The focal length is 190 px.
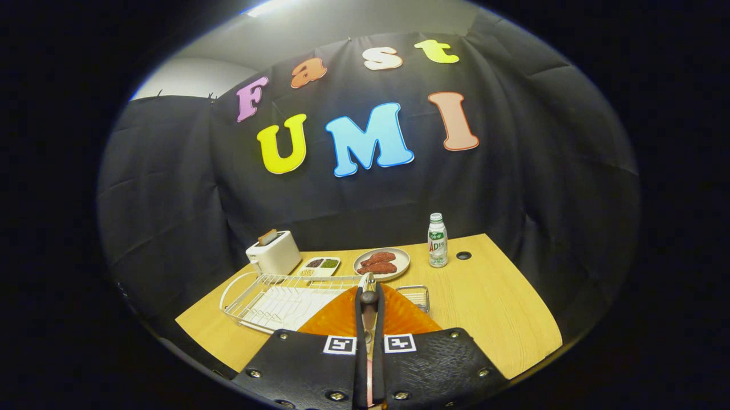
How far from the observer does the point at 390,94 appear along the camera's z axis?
2.043 ft

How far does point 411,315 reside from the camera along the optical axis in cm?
9.1

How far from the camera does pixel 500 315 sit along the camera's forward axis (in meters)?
0.275

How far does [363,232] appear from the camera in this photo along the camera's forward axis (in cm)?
80.1

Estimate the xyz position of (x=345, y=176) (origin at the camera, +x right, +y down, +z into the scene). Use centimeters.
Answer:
(-10.2, -17.2, 75.7)

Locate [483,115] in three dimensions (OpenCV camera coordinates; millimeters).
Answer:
(468, -460, 562)

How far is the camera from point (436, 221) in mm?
510

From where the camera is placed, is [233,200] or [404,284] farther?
[233,200]

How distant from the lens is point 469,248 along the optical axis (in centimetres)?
61.5

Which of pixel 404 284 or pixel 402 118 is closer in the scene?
pixel 404 284

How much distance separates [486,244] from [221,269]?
4.585 feet

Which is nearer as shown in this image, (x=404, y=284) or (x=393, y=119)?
(x=404, y=284)

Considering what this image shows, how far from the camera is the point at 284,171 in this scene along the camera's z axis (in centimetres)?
79.9

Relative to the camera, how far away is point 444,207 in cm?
70.5

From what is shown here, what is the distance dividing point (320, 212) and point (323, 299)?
1.496ft

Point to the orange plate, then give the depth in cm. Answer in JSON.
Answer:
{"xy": [336, 319], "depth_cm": 8.8}

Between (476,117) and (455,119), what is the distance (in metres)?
0.098

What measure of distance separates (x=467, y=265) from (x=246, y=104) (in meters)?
1.394

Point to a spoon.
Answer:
[368, 283]
